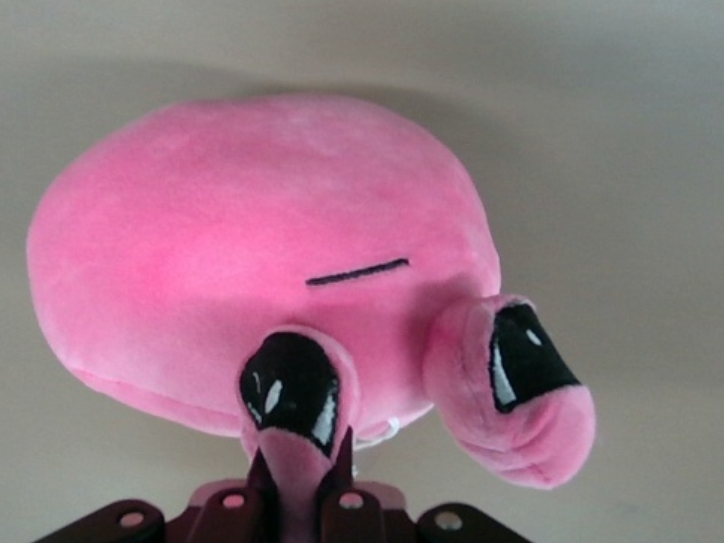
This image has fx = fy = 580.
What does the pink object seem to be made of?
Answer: It seems to be made of soft, fuzzy plush fabric.
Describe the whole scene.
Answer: A pink stuffed toy with a rounded body, a dark stitched line and two protruding eyes lies on a plain beige-grey surface. A dark gripper at the bottom of the view has its jaws around one of the eyes.
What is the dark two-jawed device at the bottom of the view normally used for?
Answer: Gripping and picking up objects.
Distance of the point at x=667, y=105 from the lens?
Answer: ~14.3 inches
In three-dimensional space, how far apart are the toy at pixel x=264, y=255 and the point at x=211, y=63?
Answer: ~7.2 inches
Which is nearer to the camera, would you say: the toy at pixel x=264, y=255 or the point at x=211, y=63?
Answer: The toy at pixel x=264, y=255
